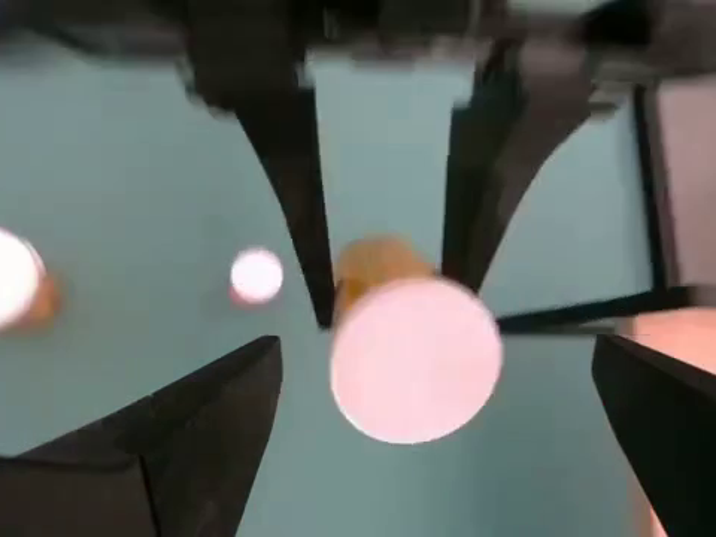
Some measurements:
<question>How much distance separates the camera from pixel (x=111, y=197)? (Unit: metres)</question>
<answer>0.296 metres</answer>
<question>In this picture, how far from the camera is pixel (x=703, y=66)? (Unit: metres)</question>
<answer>0.115 metres</answer>
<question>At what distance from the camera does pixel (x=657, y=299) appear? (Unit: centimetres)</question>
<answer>21.2 centimetres</answer>
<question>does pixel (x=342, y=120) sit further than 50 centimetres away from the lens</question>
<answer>no</answer>
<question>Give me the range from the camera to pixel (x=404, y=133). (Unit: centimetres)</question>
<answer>37.1 centimetres</answer>
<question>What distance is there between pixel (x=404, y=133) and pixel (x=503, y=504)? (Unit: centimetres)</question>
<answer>28.7 centimetres</answer>
